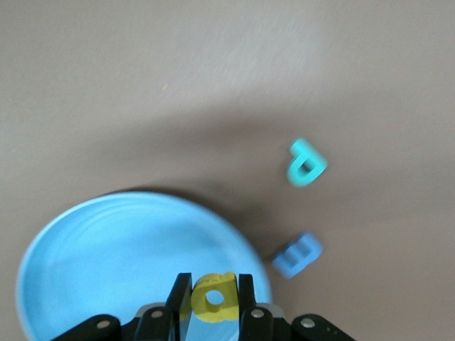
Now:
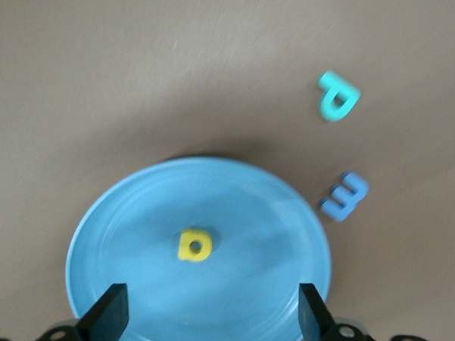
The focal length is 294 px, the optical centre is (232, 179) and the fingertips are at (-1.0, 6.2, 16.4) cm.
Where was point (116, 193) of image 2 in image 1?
[83, 211]
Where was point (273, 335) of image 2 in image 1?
out of view
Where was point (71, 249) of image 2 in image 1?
[28, 256]
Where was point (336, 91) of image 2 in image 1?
[305, 159]
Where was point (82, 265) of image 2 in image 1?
[38, 282]
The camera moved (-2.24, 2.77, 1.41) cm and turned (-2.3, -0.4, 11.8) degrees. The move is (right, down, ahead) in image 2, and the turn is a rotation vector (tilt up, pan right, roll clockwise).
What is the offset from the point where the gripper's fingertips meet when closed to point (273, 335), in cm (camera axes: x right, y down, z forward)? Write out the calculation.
Same point in image 1: out of view, so can't triangulate
Depth ≈ 25.1 cm
Right of the camera = (x - centre x) * depth / focal length = (273 - 232) * 25.1 / 294 = 3.5 cm
Down from the camera = (y - centre y) * depth / focal length = (335 - 179) * 25.1 / 294 = 13.3 cm
From the fingertips = (right, down, depth) - fingertips = (3.5, 13.3, 25.1) - (-1.0, 6.2, 16.4) = (4.5, 7.1, 8.7) cm
Would closing now pinch that exact spot? no
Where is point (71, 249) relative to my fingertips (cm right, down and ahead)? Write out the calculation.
Same point in image 1: (28, 256)
Lens distortion: small
Corrected for the turn = (28, 256) rotated by (2.3, 0.4, -11.8) degrees = (52, 282)
Parallax in y = 282 - 249 = 33 px
Pixels from centre = 282 - 179 = 103 px
Depth = (focal length * move down - pixels from centre * move ahead) / parallax = (294 * 2.77 - 103 * 1.41) / 33 = (814.38 - 145.23) / 33 = 669.15 / 33 = 20.3 cm
Right of the camera = (x - centre x) * depth / focal length = (71 - 232) * 20.3 / 294 = -11.1 cm
Down from the camera = (y - centre y) * depth / focal length = (249 - 179) * 20.3 / 294 = 4.8 cm
From the fingertips = (right, down, depth) - fingertips = (-11.1, 4.8, 20.3) - (-1.0, 6.2, 16.4) = (-10.1, -1.4, 3.9) cm
Would closing now pinch that exact spot? no
